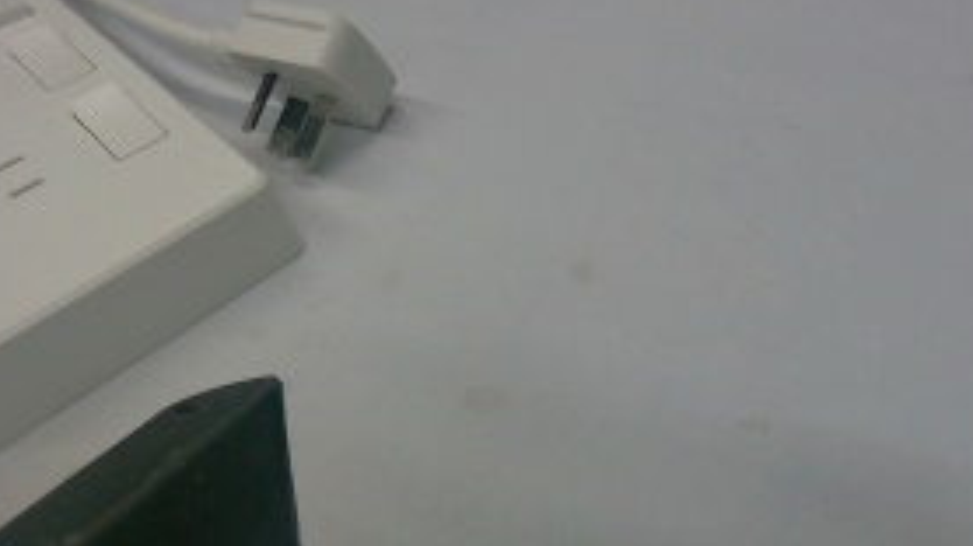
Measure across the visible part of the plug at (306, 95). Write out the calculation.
Physical size ≈ 4.0 cm
Edge pixels: (297, 159), (320, 11)
Size in the image = √((320 − 297)² + (159 − 11)²) = 150 px
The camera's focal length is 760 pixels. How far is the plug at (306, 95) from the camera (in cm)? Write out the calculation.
Depth = focal length × physical size ÷ size in the image = 760 × 4.0 ÷ 150 = 20.3 cm
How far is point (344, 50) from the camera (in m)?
0.206
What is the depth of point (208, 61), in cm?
25.2
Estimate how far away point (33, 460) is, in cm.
16.9
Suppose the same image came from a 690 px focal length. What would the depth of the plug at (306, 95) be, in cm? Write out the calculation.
Depth = focal length × physical size ÷ size in the image = 690 × 4.0 ÷ 150 = 18.4 cm
